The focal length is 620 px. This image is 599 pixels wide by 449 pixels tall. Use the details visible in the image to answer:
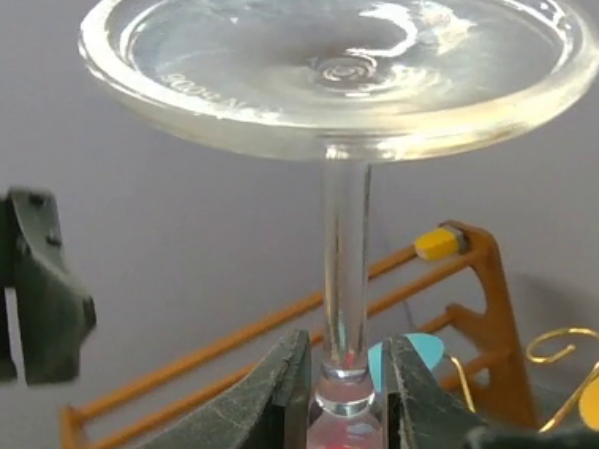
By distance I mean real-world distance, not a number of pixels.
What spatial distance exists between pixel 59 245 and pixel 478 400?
714 mm

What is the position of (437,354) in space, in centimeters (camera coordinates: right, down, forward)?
(9.7, 9.2, 42.8)

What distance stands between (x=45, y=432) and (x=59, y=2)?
51.0cm

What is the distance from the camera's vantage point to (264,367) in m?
0.123

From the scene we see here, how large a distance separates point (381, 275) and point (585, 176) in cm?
26.5

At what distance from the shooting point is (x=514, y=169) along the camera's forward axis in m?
0.762

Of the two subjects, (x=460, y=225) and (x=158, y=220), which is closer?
(x=460, y=225)

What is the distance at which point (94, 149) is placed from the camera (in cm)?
79.5

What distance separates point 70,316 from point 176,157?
60.5cm

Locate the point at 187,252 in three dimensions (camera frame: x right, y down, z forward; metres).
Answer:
(-0.149, 0.039, 0.863)

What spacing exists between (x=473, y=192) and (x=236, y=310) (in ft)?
1.230

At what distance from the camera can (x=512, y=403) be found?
774 mm

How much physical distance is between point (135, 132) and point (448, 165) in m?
0.413

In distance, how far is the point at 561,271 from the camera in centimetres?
77.3

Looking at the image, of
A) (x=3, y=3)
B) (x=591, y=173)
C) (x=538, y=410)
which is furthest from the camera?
(x=538, y=410)

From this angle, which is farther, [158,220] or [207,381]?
[158,220]

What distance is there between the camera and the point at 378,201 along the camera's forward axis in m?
1.018

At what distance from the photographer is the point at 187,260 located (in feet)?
2.833

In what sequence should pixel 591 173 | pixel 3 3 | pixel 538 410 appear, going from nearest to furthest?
pixel 591 173 → pixel 3 3 → pixel 538 410

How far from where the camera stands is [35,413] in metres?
0.775

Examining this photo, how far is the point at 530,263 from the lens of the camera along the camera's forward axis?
2.657ft

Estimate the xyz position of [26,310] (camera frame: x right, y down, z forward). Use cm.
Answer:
(-12.4, 4.0, 29.7)
